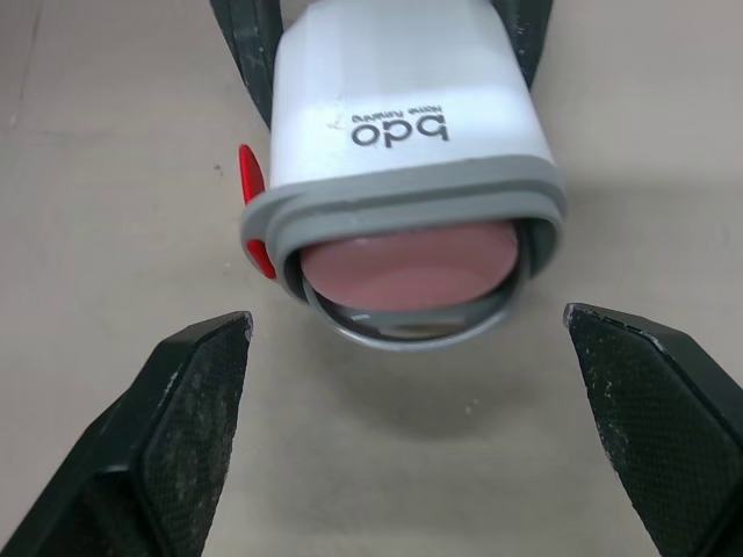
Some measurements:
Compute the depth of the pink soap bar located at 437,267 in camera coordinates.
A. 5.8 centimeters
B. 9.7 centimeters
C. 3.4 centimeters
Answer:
B
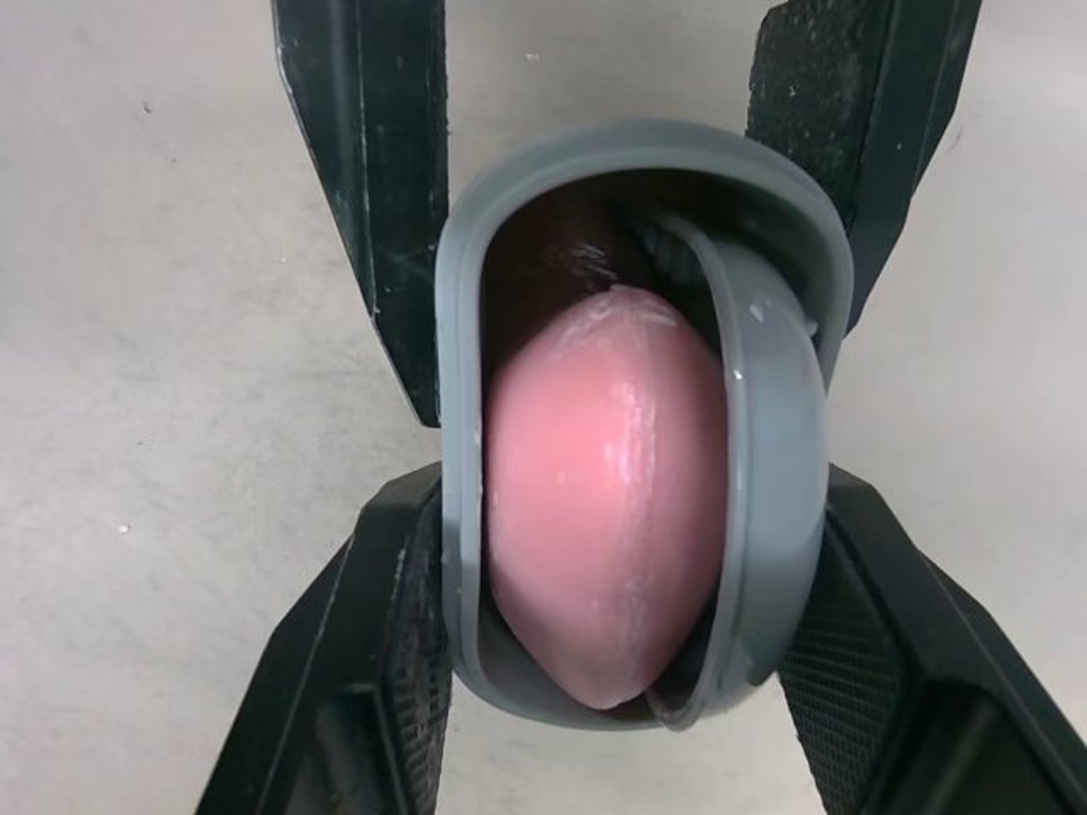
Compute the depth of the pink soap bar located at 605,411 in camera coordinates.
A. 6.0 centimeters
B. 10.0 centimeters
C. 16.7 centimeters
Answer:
A
